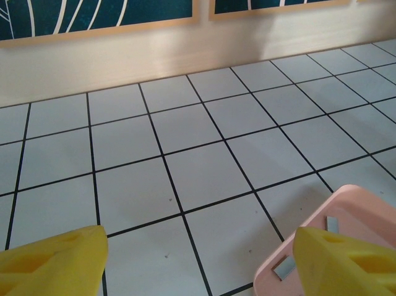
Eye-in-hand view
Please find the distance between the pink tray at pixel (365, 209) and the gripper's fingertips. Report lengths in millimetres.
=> 277 mm
